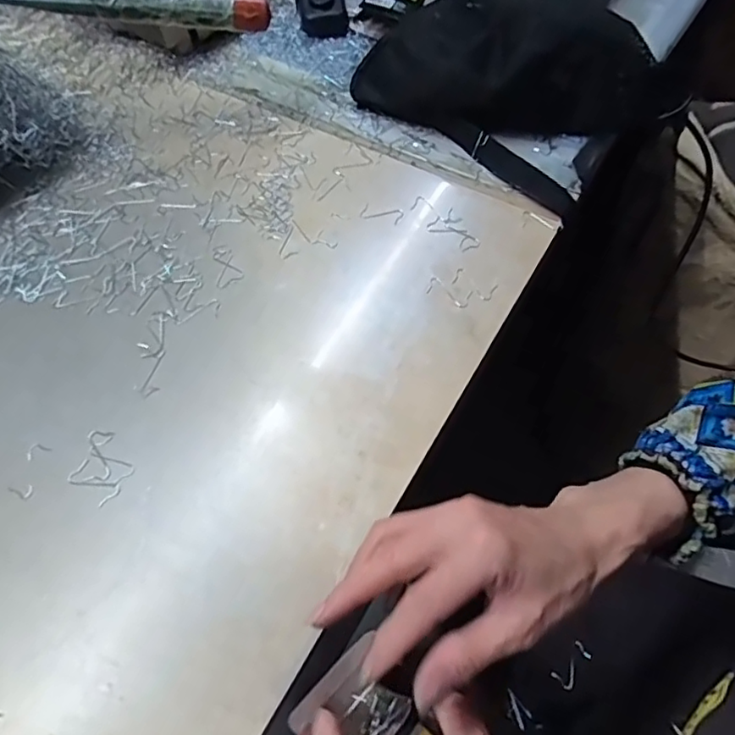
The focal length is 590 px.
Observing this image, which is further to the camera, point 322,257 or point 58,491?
point 322,257

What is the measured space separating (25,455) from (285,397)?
17.5 cm

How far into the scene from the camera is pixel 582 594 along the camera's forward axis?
0.960 ft

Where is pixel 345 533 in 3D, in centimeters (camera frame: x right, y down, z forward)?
(-1.3, 10.0, 36.6)

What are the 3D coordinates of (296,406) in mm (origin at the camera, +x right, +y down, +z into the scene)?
(-49, 26, 414)

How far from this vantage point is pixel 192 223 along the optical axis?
19.59 inches

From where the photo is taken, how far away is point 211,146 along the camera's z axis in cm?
54.3

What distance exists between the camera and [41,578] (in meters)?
0.37

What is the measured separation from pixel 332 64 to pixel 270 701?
1.828 ft

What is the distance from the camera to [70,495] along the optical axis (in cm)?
39.4

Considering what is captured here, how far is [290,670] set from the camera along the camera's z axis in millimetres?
336

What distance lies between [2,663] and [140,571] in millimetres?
82

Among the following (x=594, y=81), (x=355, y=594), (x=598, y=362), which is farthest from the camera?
(x=598, y=362)

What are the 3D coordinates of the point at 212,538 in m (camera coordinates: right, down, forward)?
(-0.094, 0.104, 0.372)

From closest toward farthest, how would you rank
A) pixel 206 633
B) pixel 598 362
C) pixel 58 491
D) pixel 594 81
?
pixel 206 633, pixel 58 491, pixel 594 81, pixel 598 362

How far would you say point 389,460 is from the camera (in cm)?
38.7

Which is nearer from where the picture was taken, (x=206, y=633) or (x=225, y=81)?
(x=206, y=633)

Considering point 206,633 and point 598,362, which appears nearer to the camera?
point 206,633

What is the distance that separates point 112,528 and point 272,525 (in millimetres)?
100

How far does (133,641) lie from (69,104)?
49.9cm

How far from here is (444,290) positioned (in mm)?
447

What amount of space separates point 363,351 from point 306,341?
4.3cm

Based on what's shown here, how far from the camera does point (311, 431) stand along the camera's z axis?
1.321 ft
